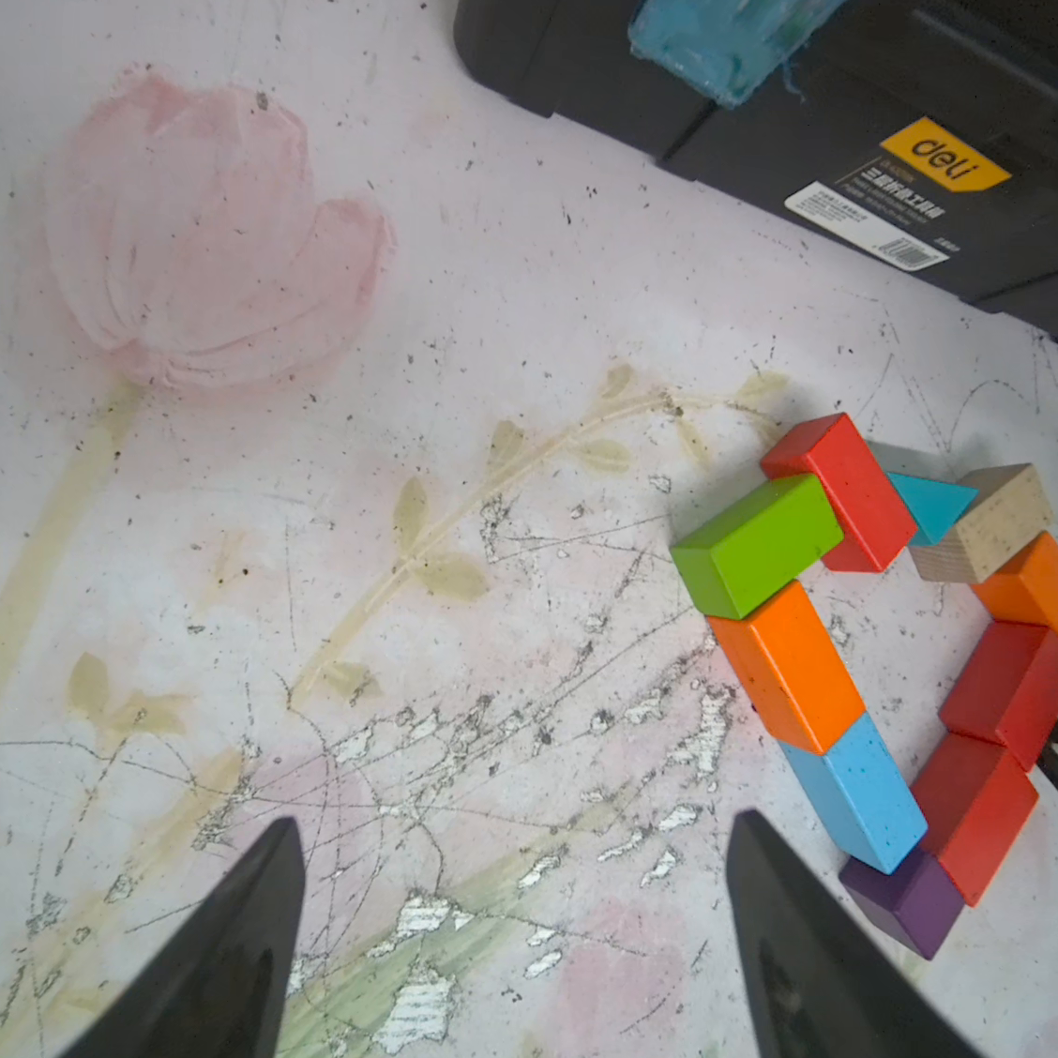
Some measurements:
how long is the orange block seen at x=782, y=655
2.4 in.
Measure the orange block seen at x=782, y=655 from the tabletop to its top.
1.2 in.
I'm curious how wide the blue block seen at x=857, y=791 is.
1.5 in.
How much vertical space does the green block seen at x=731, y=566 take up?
1.2 in.
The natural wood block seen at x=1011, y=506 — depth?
11.5 in.
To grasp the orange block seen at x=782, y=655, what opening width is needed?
1.5 in.
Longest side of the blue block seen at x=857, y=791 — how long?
2.2 in.
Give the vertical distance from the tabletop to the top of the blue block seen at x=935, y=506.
1.2 in.
